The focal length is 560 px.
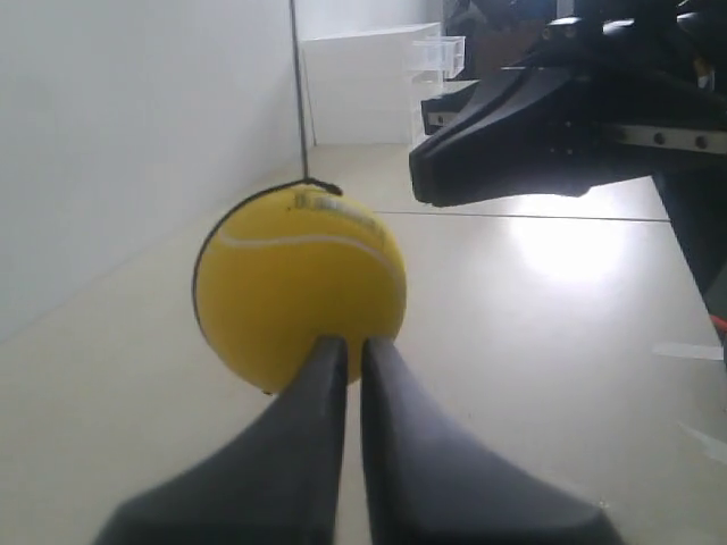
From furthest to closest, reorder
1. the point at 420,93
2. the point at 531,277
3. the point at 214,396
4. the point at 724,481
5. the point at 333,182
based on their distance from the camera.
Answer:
the point at 420,93 > the point at 333,182 > the point at 531,277 > the point at 214,396 > the point at 724,481

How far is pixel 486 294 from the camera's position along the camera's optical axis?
59.3cm

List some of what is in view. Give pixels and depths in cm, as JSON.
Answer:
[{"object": "ball", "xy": [298, 283], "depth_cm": 12.6}]

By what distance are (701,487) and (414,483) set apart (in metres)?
0.376

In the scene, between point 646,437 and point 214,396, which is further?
point 214,396

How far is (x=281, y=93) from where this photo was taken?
110.3 centimetres

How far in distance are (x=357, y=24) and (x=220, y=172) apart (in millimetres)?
696

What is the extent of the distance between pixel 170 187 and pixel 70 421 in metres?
0.420

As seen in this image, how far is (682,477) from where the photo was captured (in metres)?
0.360

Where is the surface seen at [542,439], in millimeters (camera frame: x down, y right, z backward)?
(138, 129, -402)

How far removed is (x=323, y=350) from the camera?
10.7 centimetres

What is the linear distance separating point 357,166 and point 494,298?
0.554 m

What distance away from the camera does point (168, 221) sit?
83.5 cm

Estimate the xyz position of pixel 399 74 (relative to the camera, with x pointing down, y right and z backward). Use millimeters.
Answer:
(-356, 78, -1153)

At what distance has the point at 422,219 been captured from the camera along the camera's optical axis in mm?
801

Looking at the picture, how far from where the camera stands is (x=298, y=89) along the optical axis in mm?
1164

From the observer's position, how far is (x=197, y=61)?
2.791 ft

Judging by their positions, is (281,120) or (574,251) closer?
(574,251)
